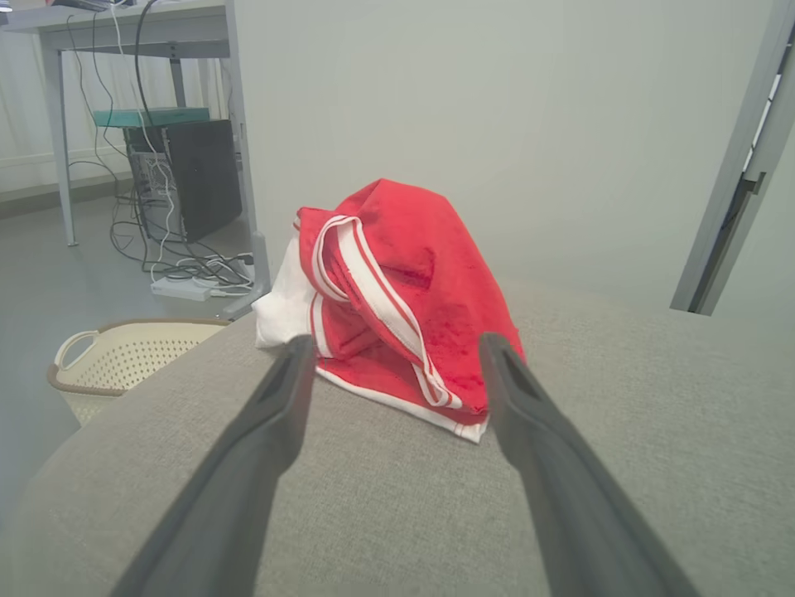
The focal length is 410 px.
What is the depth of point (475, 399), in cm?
26.9
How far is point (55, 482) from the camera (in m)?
0.261
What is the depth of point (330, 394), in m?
0.301
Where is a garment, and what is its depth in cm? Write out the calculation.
Pixel: (404, 290)
Endpoints: (359, 396), (449, 203)
Size in pixels = sqrt((449 - 359)^2 + (396 - 203)^2) = 213 px
True size ≈ 15.8 cm
Depth = focal length * true size / size in pixels = 410 * 15.8 / 213 = 30.4 cm
